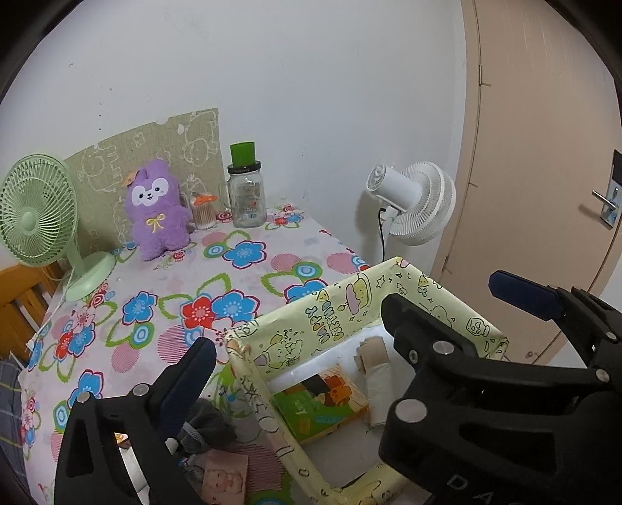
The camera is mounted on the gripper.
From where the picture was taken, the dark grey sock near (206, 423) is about 0.163 m away.
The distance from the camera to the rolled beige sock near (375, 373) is 0.215 m.
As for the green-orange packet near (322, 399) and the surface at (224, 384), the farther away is the surface at (224, 384).
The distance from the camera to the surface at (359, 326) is 0.256 m.
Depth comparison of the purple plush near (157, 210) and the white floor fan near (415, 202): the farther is the white floor fan.
